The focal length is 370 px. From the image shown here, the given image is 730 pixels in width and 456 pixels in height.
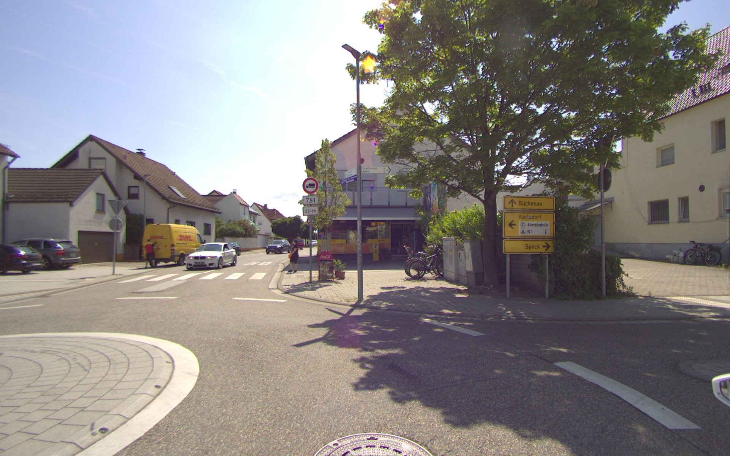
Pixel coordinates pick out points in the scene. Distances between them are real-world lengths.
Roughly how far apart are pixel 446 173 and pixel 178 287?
877 cm

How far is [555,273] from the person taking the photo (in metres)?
9.89

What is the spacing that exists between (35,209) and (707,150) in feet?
122

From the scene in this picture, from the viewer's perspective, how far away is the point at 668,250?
20.3 meters

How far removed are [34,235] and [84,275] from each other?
35.5ft

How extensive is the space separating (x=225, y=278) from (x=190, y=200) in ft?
84.3

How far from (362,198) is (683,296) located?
1701 centimetres

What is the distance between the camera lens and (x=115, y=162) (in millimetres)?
31817

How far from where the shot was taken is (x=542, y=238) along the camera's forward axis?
9686 mm

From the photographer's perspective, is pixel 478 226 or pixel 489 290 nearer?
pixel 489 290

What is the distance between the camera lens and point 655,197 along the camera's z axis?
21289 millimetres

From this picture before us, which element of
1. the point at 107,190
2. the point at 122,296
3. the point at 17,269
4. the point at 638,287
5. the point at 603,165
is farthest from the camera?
the point at 107,190

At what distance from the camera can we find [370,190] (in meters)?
23.9

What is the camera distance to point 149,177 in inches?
1318

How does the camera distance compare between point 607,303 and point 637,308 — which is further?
point 607,303

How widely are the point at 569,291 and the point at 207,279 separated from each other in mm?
12168

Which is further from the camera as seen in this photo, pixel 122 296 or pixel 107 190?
pixel 107 190

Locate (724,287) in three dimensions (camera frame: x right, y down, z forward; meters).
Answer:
(10.38, 1.58, 10.90)

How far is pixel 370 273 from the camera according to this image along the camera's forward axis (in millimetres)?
15543

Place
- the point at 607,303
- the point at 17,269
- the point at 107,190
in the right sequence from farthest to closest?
the point at 107,190, the point at 17,269, the point at 607,303

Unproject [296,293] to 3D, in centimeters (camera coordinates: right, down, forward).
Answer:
(-198, 169, 1045)

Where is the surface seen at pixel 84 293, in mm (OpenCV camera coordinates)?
(-8002, 1710, 10580)

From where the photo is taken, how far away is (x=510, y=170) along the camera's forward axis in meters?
11.0
